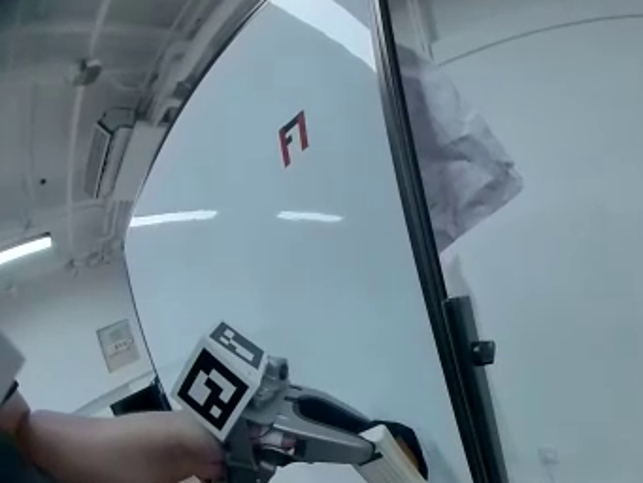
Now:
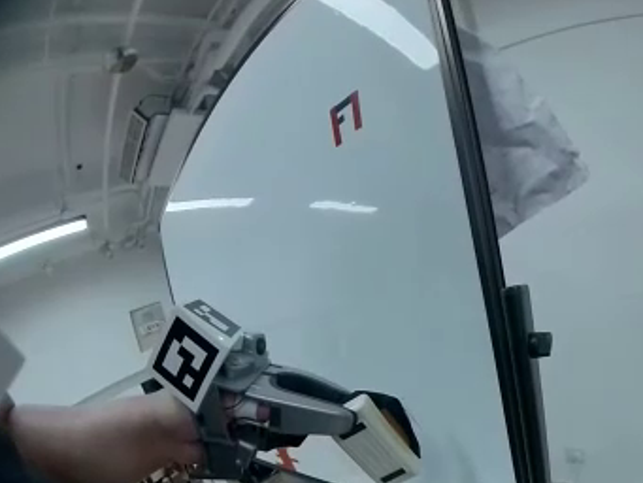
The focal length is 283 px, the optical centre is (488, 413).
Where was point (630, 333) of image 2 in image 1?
[594, 333]
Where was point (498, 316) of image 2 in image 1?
[441, 327]
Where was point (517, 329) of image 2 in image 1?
[459, 339]
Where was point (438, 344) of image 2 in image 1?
[389, 356]
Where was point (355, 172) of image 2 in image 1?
[307, 187]
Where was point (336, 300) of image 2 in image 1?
[292, 318]
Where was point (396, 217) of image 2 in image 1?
[343, 235]
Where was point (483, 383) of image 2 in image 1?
[434, 393]
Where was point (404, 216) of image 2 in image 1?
[350, 233]
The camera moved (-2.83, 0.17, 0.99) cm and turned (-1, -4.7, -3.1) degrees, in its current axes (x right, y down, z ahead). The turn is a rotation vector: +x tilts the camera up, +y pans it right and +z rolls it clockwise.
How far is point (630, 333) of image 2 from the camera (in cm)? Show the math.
Same point in image 1: (594, 333)
Lens distortion: too large to triangulate
Depth ≈ 98.6 cm
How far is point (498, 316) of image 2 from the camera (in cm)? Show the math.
Same point in image 1: (441, 327)
Lens distortion: small
With the camera's turn undone = (441, 327) rotated by (1, 4.7, 3.1) degrees = (469, 321)
Disparity in x = 469 - 498 = -29 px
Pixels from centre = 469 - 488 = -19 px
Depth = (focal length · move right - pixels from centre · move ahead) / disparity = (283 · (-2.83) - (-19) · 0.99) / (-29) = (-800.89 - (-18.81)) / (-29) = -782.08 / (-29) = 27.0 cm
